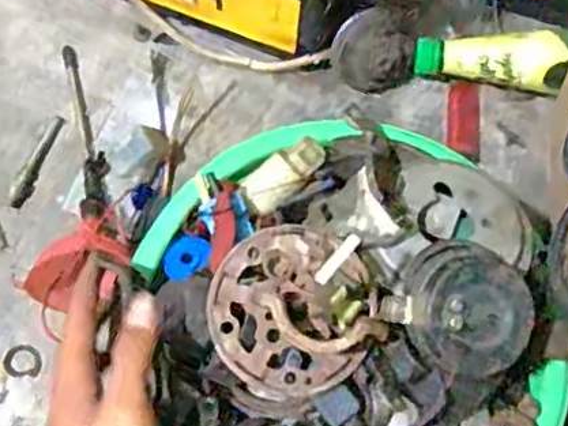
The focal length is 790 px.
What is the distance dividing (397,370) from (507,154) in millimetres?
289

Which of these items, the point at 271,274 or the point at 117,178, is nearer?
the point at 271,274

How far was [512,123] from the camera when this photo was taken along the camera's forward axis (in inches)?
25.59

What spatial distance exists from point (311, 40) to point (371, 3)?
0.190 feet

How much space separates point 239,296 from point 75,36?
33.7 centimetres

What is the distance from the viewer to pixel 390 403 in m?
0.435

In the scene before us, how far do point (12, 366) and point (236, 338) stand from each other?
23.7 cm

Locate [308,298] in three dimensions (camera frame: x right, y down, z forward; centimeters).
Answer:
(1.3, 4.7, 43.6)

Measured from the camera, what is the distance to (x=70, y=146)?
634 millimetres

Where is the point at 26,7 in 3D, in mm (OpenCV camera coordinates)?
(-224, -179, 666)

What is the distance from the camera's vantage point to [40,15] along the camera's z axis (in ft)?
2.178

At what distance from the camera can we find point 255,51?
652mm

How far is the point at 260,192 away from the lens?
0.503 meters

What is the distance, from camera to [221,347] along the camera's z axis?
432 millimetres

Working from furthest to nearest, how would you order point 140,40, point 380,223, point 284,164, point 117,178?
point 140,40, point 117,178, point 284,164, point 380,223

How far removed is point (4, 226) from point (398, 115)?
33.4 cm

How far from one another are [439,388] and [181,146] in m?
0.305

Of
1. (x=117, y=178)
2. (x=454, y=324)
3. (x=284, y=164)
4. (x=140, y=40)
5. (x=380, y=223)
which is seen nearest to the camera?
(x=454, y=324)

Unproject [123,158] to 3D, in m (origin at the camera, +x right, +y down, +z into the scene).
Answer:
(-0.123, -0.042, 0.595)

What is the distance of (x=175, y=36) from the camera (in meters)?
0.667

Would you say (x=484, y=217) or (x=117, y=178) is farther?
(x=117, y=178)

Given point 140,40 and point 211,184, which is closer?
point 211,184

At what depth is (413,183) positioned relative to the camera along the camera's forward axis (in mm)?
490
